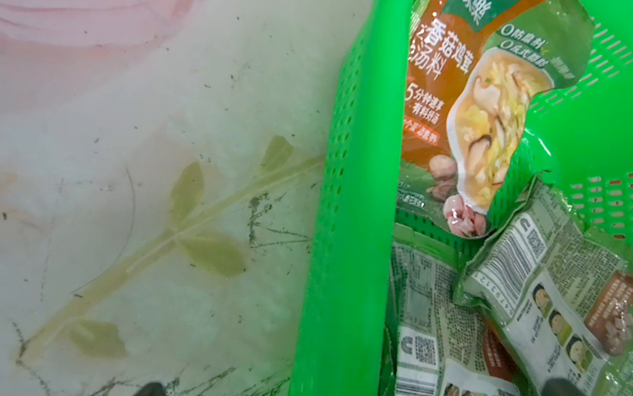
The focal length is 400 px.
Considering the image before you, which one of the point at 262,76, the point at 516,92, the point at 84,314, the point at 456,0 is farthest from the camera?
the point at 516,92

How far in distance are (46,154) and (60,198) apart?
0.016 metres

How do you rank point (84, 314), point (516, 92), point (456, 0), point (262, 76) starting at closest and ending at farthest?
point (84, 314) → point (456, 0) → point (262, 76) → point (516, 92)

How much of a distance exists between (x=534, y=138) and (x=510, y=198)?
0.177 ft

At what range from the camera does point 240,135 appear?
7.61 inches

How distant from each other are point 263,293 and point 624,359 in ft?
0.709

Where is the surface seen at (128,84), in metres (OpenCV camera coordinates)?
(-0.077, -0.045, 0.175)

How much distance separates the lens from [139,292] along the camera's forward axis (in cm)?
16.6

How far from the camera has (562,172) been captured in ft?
0.962

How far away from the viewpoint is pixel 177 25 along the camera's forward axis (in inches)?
7.35

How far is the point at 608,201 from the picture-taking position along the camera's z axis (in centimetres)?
26.8

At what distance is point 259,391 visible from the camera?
0.595 feet

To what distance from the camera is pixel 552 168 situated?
0.294m

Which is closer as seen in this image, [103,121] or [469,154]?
[103,121]

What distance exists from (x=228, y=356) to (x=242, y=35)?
140 millimetres

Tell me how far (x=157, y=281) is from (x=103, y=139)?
0.057 metres

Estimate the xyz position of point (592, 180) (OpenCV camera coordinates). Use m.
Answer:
(0.205, -0.013, 0.278)

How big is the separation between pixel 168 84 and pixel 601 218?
0.952ft

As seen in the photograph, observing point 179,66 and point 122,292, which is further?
point 179,66

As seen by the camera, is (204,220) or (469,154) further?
(469,154)

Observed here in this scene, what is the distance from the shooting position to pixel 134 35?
17.8 centimetres

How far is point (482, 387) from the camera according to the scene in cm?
20.5

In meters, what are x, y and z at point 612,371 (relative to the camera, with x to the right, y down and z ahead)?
(0.175, 0.095, 0.226)
